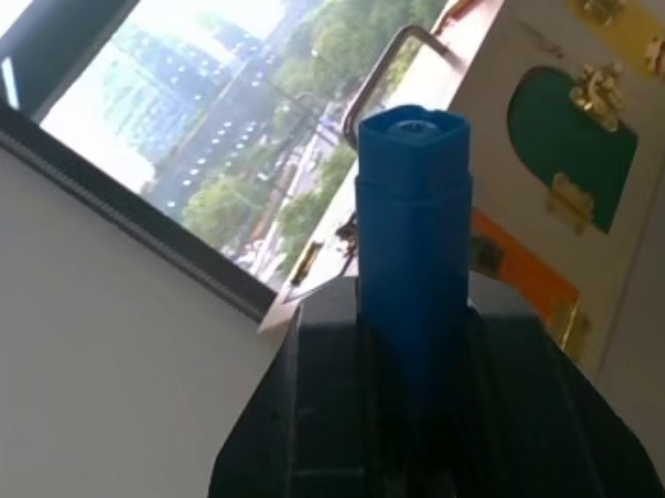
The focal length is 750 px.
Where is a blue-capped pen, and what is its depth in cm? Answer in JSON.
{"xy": [414, 243], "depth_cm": 7.6}
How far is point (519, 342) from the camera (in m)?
0.07
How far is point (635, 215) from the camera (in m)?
0.37
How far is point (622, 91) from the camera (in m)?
0.39
